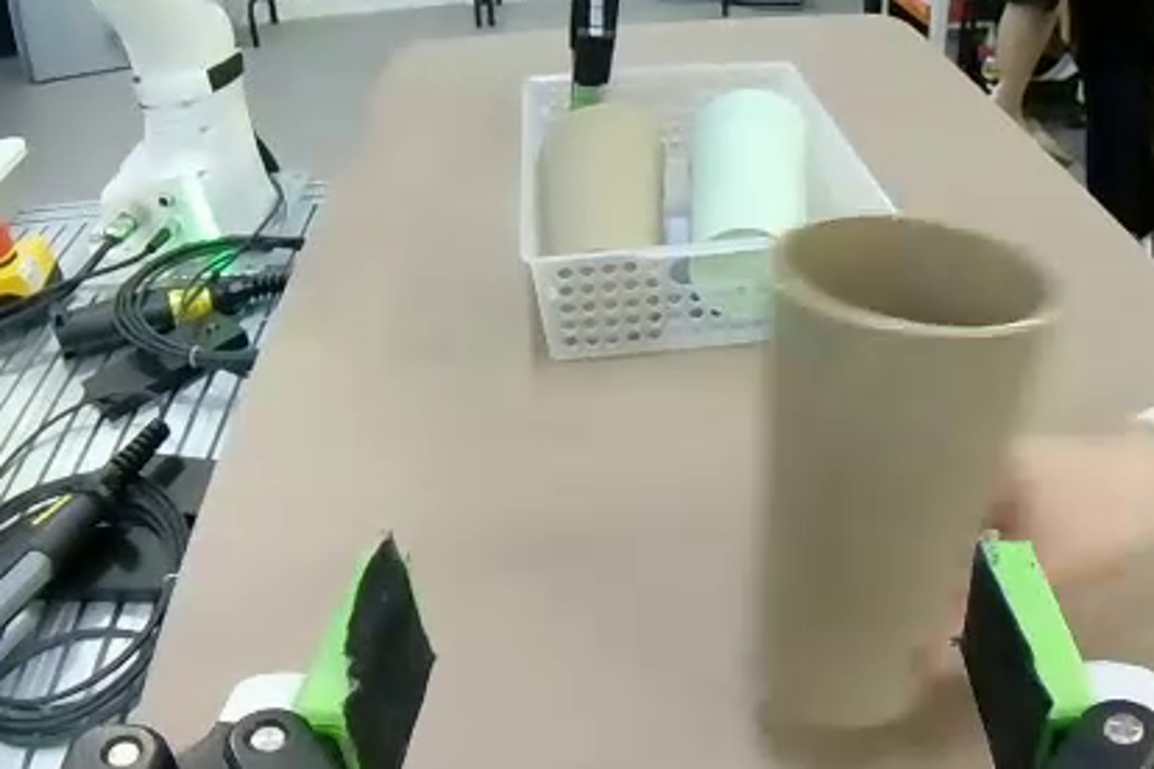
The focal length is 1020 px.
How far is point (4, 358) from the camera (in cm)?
80.7
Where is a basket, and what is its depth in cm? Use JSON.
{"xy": [689, 296], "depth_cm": 55.3}
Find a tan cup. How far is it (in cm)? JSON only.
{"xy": [887, 452], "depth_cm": 26.7}
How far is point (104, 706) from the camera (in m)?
0.50
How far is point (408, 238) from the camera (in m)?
0.70
